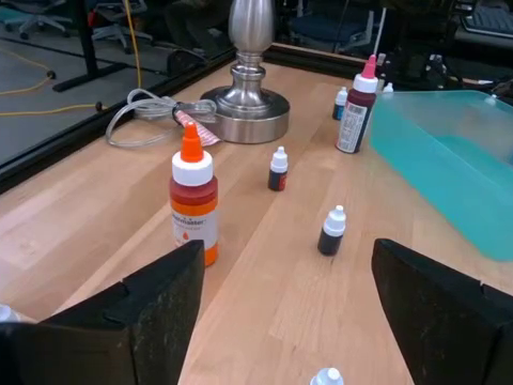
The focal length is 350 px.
Prompt: If this photo were rotated 90 degrees counterclockwise, would the pink-topped bottle at (x=360, y=101) end up below or above the orange-topped bottle at (x=195, y=181)?
Response: Above.

Prompt: In the camera's view, shifting the gripper which way, right or left, would narrow the sideways gap to the pink-topped bottle at (x=360, y=101)?
Response: Right.

Prompt: From the camera's perspective, is 'to the left of the orange-topped bottle at (x=195, y=181)' a wrong description of where the tiny bottle at (x=335, y=224) is?
Response: Yes.

